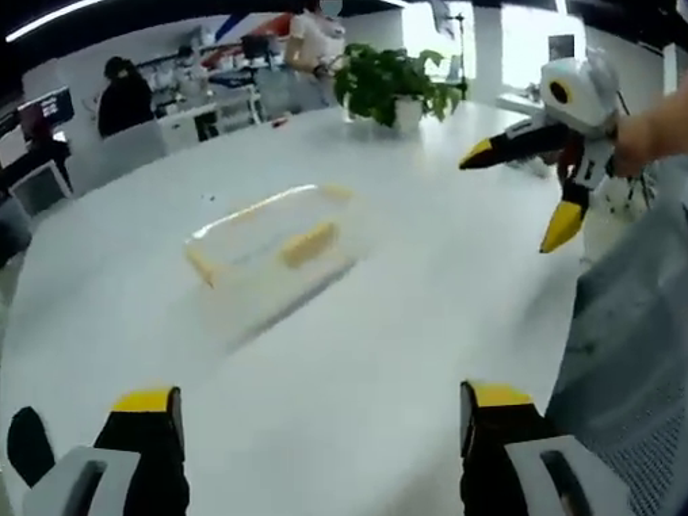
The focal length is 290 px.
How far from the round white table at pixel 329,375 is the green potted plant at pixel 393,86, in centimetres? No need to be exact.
72 cm

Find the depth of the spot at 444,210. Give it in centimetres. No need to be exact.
43 cm

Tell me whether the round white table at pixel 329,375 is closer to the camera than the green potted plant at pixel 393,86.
Yes

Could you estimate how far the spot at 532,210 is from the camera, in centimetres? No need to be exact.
43 cm

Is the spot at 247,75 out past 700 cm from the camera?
No

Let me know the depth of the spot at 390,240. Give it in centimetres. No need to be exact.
37 cm

